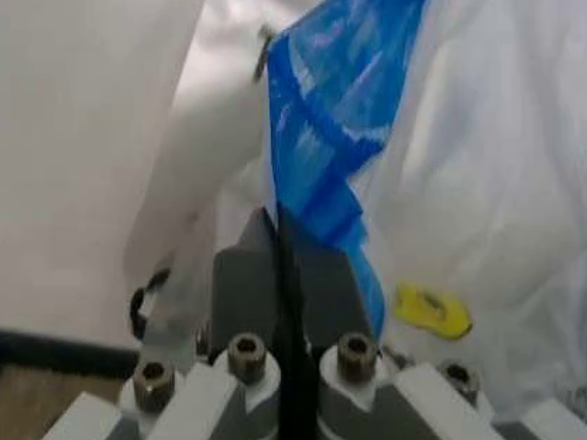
<question>Camera distance of pixel (206, 162) (centimeters)?</question>
<answer>About 36.0 cm from the camera.</answer>
<question>Looking at this photo, what's the depth of pixel (103, 302) (centimeters)?</question>
<answer>The camera is 51.3 cm from pixel (103, 302).</answer>
<question>distance camera pixel (89, 43)
(Unit: centimeters)</question>
<answer>I'd say 34.9 cm.</answer>
<question>What's the distance from my viewpoint to pixel (130, 110) (centimeters)?</question>
<answer>It's 39.2 cm away.</answer>
<question>Is it the case that pixel (220, 68) lies farther from the camera than pixel (79, 371)? Write 1 for yes and 0 for no.</question>
<answer>0</answer>
<question>From this vantage point, how far off is pixel (175, 45) (centimeters)?</question>
<answer>It's about 37.2 cm away.</answer>
